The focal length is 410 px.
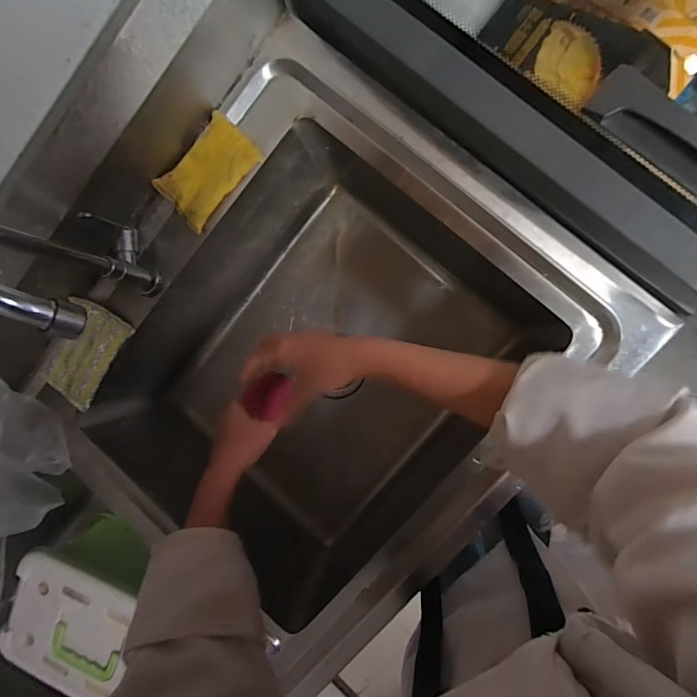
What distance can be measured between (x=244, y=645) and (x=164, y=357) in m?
0.457

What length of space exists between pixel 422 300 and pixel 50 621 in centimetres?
78.8

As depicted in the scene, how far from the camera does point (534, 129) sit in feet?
1.273

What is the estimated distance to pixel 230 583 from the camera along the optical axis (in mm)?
369

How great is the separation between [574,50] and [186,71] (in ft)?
1.907

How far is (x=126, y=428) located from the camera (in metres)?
0.656

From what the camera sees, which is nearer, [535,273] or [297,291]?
[535,273]

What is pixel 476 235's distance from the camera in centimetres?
46.4

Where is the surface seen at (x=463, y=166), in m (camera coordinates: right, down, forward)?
(0.128, -0.201, 0.454)

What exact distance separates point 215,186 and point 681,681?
1.841ft

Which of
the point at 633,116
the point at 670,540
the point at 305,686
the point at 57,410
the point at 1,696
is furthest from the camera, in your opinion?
the point at 1,696

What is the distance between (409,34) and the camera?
1.317 feet

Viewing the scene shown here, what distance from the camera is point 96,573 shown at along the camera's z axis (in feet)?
2.152

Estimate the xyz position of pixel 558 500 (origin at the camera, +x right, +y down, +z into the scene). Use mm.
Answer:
(146, 106, 286)

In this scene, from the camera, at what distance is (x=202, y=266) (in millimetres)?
586

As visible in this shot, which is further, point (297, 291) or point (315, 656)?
point (297, 291)

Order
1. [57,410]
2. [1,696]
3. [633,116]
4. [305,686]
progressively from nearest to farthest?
[633,116] < [305,686] < [57,410] < [1,696]

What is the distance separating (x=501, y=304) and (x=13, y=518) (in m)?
0.671

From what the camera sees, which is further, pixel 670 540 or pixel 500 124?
pixel 500 124

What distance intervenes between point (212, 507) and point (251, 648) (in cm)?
12.4

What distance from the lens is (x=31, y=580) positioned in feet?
2.117

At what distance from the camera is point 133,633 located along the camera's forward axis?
32.9cm

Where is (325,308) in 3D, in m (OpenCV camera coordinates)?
(-0.041, -0.071, 0.721)
